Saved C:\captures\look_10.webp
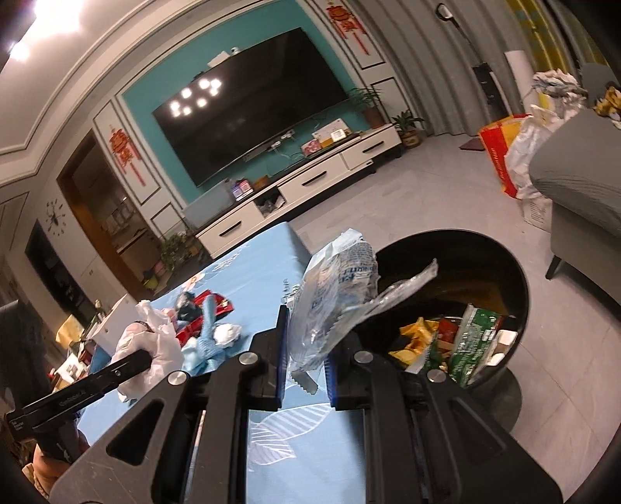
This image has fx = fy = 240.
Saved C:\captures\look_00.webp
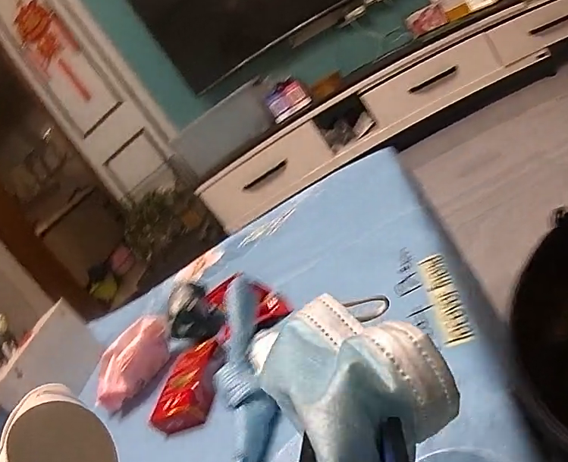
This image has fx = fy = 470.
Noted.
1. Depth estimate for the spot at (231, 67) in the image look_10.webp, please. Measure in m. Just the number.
1.64
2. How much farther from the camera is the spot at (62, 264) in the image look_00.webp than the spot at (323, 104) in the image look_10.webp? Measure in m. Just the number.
1.37
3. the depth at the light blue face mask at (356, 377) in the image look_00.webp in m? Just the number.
0.11
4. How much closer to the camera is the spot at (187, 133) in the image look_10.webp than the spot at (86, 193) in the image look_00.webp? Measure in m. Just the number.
2.09
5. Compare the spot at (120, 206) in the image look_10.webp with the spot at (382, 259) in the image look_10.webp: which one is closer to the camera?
spot at (382, 259) in the image look_10.webp
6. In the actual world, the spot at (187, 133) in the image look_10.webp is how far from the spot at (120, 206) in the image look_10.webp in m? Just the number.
2.76
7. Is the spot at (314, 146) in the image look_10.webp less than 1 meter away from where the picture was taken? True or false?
false
